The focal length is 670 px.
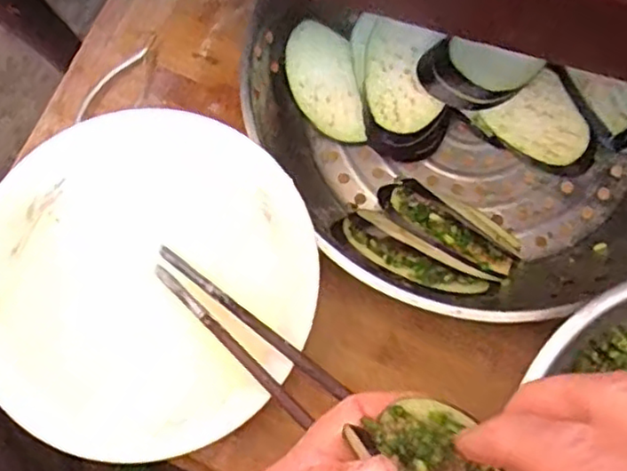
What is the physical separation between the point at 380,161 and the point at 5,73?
0.552 meters

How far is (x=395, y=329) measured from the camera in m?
0.418

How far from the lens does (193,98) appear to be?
0.467 metres

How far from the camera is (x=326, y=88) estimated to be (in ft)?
1.489

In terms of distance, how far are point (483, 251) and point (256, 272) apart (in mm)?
137

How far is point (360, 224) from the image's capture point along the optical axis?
40.0 cm

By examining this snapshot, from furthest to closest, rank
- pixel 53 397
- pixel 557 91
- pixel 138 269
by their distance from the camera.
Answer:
pixel 557 91 → pixel 138 269 → pixel 53 397

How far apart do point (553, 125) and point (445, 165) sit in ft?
0.245

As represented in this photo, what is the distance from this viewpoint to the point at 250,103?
416 millimetres

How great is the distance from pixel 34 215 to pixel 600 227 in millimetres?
356

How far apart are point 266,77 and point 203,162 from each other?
8.6cm

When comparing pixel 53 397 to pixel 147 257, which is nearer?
pixel 53 397

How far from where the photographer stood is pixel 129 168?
1.296 ft

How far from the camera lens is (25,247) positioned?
39.1 cm

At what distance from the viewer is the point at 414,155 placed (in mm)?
436

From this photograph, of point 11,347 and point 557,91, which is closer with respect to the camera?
point 11,347

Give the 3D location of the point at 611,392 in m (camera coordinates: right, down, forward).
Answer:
(0.086, 0.045, 0.193)

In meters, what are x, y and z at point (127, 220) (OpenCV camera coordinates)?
(-0.111, -0.009, 0.400)

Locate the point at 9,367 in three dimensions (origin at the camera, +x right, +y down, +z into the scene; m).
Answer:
(-0.166, 0.072, 0.364)

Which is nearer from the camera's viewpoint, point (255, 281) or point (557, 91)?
point (255, 281)

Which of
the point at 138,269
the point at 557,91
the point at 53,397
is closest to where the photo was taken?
the point at 53,397

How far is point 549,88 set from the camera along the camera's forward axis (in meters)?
0.443

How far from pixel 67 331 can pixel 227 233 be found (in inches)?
4.23
